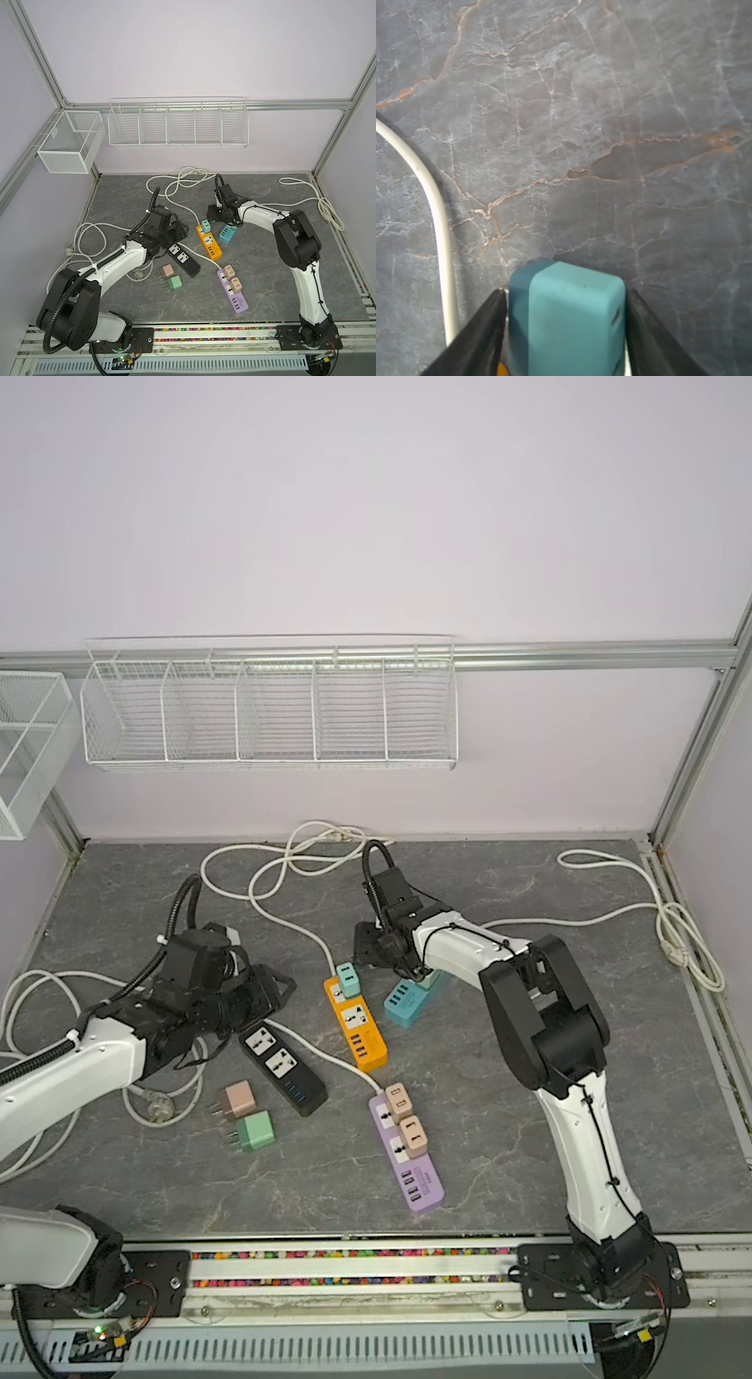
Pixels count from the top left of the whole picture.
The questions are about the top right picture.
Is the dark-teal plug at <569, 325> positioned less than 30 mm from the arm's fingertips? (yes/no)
Yes.
